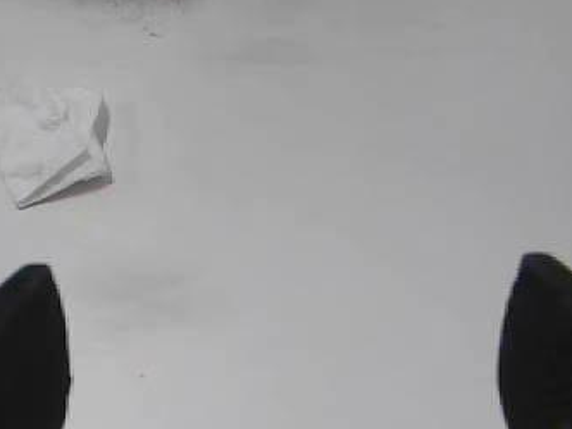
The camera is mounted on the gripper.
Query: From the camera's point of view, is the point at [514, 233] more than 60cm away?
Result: nope
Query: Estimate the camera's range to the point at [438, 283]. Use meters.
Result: It's about 0.354m away.
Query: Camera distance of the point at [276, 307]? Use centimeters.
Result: Approximately 35.0cm.
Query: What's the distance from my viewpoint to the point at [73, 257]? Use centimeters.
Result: Somewhere near 36.4cm.
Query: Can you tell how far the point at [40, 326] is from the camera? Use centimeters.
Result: Maybe 10.9cm.
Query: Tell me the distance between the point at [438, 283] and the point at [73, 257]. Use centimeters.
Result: Close to 15.5cm.
